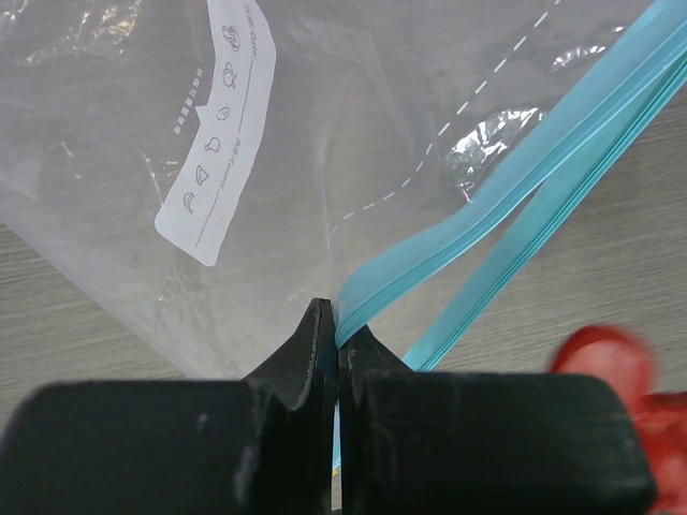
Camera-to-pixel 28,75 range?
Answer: 25.0 centimetres
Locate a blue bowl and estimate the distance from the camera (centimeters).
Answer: blue bowl not visible
